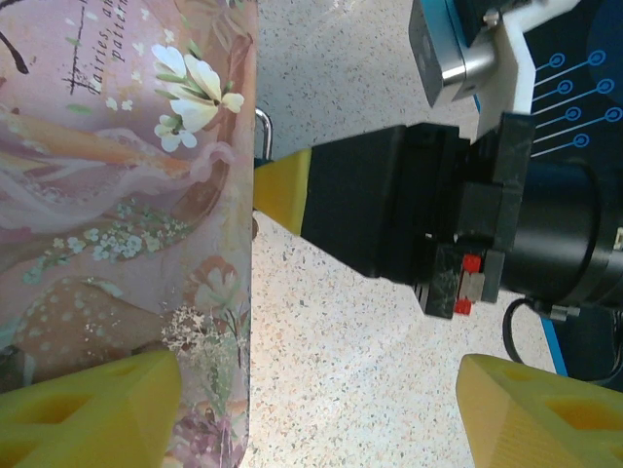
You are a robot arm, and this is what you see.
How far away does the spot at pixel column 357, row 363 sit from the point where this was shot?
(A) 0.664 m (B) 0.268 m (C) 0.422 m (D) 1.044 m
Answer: (B)
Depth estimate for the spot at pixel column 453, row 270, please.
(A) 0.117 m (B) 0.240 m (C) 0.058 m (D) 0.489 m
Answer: (A)
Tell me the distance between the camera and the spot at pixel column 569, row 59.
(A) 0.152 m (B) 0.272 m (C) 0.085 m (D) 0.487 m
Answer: (D)
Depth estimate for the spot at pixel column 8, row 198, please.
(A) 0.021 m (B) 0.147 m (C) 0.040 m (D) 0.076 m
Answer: (D)
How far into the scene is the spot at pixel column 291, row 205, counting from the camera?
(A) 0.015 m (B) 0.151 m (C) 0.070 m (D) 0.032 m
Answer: (B)
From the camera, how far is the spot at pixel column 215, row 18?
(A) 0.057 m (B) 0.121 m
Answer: (B)
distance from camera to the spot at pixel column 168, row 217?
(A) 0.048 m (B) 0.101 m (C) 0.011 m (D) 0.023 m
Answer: (B)
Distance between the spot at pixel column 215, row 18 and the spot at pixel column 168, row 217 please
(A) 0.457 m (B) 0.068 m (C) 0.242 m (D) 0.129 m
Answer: (B)
